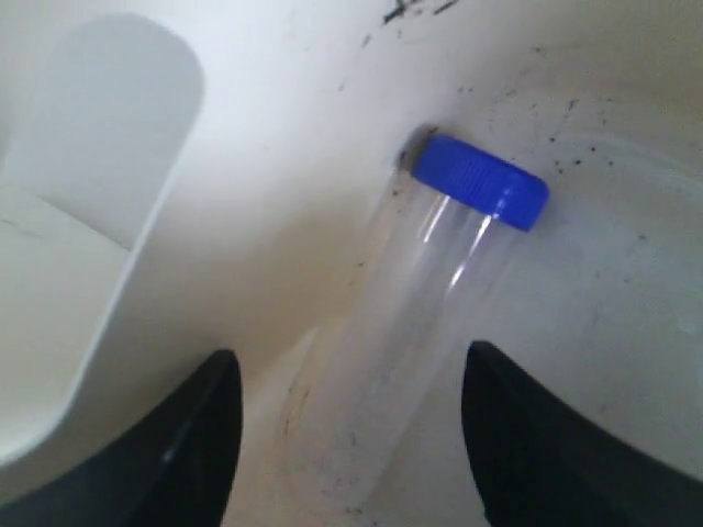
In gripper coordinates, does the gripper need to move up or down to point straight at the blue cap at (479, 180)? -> up
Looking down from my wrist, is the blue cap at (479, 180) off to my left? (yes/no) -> no
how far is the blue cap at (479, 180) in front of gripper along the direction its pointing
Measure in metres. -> 0.029 m
